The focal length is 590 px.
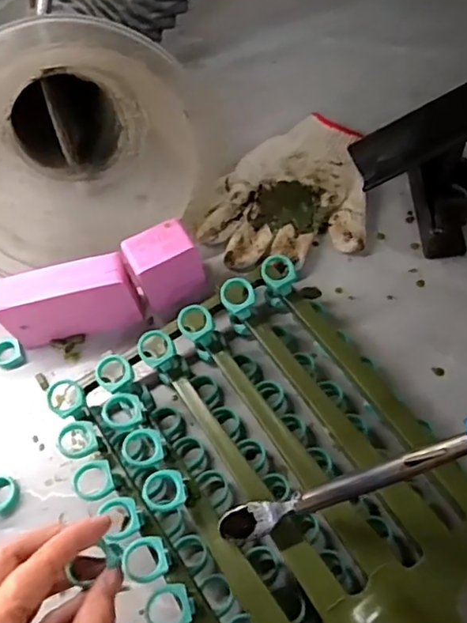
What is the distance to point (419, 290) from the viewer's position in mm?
522

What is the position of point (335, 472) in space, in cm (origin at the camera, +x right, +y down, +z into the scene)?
(7.9, 12.3, 44.2)

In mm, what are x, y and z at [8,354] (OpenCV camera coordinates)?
(-198, 38, 530)

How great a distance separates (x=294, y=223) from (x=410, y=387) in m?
0.190

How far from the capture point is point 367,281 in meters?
0.532

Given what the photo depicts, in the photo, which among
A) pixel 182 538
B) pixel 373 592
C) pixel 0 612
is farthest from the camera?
pixel 182 538

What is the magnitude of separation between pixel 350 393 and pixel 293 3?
1.844 ft

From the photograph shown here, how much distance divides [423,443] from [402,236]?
225 mm

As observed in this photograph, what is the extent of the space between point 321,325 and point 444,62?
0.414 meters

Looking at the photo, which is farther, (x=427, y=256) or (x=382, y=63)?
(x=382, y=63)

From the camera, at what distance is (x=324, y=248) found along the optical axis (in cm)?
55.2

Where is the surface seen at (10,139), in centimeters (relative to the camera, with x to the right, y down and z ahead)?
(-19.9, -15.5, 54.3)

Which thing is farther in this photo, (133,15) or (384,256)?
(133,15)

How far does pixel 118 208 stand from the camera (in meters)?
0.562

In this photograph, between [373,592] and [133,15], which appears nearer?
[373,592]

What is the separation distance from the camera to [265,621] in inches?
14.01

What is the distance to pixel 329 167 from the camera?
585 millimetres

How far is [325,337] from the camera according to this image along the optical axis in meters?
0.459

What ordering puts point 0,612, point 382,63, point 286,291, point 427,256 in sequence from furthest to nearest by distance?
1. point 382,63
2. point 427,256
3. point 286,291
4. point 0,612

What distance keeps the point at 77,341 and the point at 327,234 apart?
0.252 meters

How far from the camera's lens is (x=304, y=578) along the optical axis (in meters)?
0.368

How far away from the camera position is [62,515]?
0.458 meters

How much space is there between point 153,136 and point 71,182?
0.345 feet
